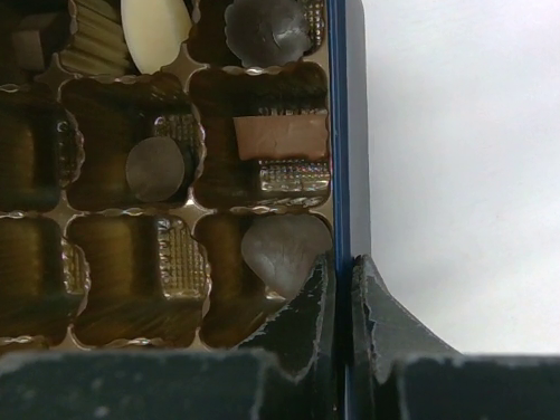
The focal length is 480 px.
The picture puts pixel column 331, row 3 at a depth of 12.5 centimeters.
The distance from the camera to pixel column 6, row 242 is 19.2 centimeters.
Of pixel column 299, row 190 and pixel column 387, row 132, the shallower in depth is pixel column 299, row 190.
